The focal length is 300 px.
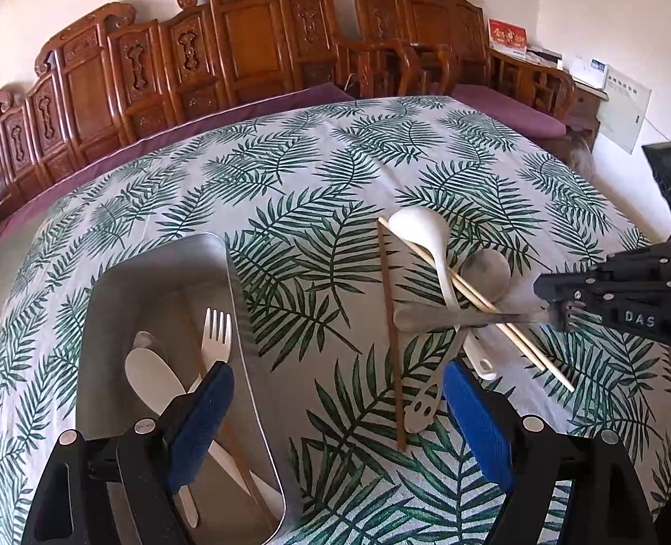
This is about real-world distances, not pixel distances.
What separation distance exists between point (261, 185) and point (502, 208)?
29.1 centimetres

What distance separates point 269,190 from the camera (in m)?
0.35

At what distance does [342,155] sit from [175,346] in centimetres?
31.9

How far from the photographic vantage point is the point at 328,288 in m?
0.24

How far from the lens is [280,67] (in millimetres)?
984

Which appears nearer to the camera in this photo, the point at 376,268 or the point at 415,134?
the point at 376,268

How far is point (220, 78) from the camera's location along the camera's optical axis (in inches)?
36.96

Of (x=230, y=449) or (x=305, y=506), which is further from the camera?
(x=230, y=449)

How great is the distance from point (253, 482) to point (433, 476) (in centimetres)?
10.7

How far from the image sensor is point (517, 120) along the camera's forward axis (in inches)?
31.29

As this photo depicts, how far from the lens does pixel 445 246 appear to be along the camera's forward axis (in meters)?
0.24

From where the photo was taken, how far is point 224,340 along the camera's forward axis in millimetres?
200

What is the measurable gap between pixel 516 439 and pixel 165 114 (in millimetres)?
1321

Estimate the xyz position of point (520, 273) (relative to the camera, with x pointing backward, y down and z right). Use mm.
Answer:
(-241, -1, 171)

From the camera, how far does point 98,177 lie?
46.9 centimetres

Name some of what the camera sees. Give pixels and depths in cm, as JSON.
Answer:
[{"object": "tray", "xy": [242, 341], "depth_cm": 15.5}]

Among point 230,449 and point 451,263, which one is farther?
point 451,263

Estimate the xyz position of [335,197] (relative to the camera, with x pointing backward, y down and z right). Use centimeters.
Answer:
(-32.8, -8.4, 0.0)
